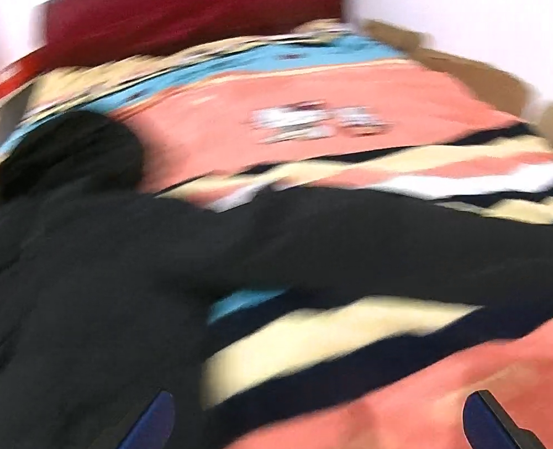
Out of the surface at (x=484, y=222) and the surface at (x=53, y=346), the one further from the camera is the surface at (x=484, y=222).
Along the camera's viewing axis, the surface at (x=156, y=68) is 122.5 cm out.
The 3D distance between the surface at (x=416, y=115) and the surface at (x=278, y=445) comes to 62.8 cm.
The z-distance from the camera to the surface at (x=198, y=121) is 70.3 cm.
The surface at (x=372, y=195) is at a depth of 32.7 cm.
